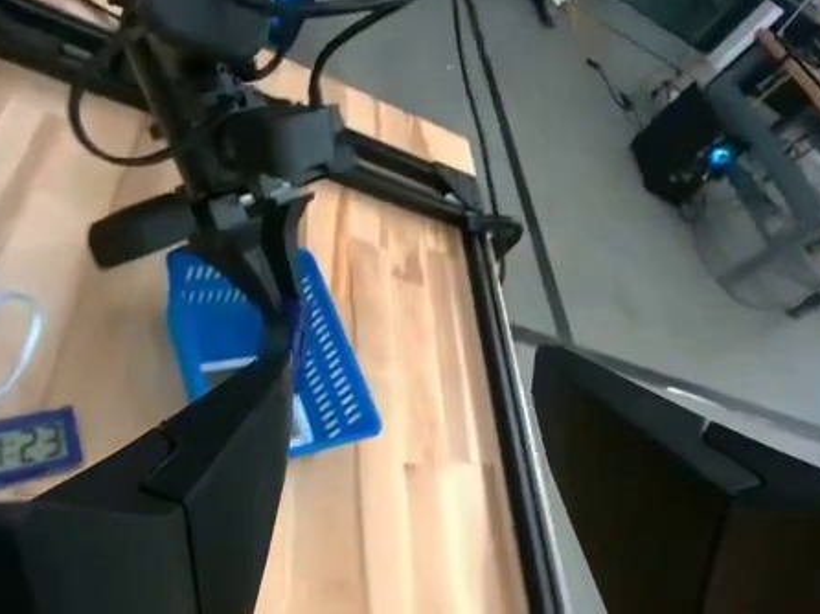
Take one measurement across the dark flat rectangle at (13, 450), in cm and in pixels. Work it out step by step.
True span: about 3.7 cm
Edges: (7, 417), (20, 482)
Span in pixels = sqrt((20 - 7)^2 + (482 - 417)^2) = 66 px
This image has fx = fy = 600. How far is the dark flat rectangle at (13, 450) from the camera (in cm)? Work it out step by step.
Depth = focal length * true span / span in pixels = 600 * 3.7 / 66 = 33.6 cm
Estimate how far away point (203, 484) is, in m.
0.062
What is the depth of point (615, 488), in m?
0.079
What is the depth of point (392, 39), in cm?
284.7
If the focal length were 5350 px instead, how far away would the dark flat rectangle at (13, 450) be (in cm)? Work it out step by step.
Depth = focal length * true span / span in pixels = 5350 * 3.7 / 66 = 299.9 cm
